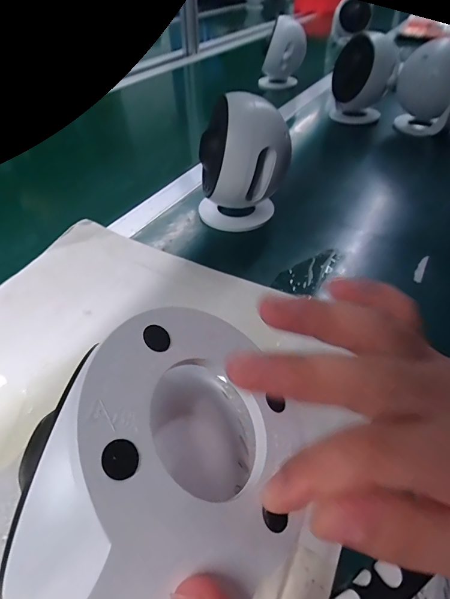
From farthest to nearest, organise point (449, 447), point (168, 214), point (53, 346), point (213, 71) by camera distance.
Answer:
point (213, 71) → point (168, 214) → point (53, 346) → point (449, 447)

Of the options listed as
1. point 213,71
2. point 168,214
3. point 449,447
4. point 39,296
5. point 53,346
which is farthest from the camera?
point 213,71

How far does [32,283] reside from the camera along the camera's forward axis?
0.352 metres

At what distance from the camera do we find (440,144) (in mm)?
603

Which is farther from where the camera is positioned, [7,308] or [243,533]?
[7,308]

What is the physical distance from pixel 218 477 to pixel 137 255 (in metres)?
0.285

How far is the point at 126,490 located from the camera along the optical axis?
0.098m

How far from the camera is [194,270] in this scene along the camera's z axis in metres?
0.368

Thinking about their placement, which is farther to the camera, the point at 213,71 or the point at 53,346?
the point at 213,71

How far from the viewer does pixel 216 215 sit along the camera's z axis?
437 mm

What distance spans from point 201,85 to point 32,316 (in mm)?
1036

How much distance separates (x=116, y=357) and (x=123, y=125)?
4.359ft

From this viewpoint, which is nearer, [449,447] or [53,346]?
[449,447]

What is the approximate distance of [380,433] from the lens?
0.112 m

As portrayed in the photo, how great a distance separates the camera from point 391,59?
586 millimetres

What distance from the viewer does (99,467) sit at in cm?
9.7

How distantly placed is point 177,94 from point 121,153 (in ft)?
0.977

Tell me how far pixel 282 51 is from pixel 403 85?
0.296m

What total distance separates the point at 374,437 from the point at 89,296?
0.292 metres

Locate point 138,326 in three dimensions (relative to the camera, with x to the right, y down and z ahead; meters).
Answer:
(-0.031, 0.009, 0.129)

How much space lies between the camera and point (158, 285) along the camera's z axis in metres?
0.352

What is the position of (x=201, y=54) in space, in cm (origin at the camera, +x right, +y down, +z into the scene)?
(-6.5, -69.6, 103.0)

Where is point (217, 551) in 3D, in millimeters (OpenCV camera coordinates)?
(-2, 75, 107)
